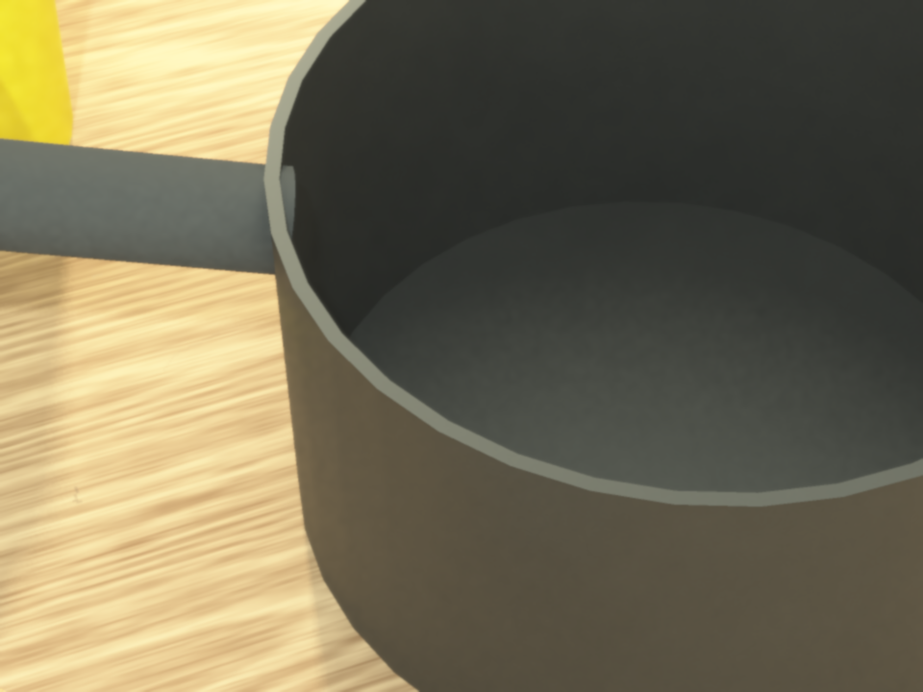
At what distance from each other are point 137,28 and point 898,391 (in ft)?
0.747

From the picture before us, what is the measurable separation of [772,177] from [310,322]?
17.1 cm

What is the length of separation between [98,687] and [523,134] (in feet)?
0.543

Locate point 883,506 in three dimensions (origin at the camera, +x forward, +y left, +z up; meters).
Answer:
(0.416, -0.074, -0.028)

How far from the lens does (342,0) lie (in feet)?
2.096

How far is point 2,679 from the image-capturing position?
1.623 feet

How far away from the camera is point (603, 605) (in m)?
0.435

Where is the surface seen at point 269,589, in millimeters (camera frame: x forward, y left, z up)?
(510, 42, -53)

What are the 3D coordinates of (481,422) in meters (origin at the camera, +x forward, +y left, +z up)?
(0.537, -0.004, -0.017)

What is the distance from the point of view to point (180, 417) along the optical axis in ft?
1.778

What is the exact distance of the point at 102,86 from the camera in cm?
61.5

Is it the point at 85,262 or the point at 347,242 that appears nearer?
the point at 347,242

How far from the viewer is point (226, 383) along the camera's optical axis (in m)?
0.549

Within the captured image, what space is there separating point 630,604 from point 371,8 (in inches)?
5.68

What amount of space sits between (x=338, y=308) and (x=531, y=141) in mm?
64

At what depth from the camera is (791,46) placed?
0.540m

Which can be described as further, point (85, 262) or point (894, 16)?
point (85, 262)

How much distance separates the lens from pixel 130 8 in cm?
63.6

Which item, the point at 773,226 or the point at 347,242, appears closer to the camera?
the point at 347,242

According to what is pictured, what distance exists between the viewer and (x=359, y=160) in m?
0.521

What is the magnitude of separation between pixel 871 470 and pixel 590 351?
7.1 cm
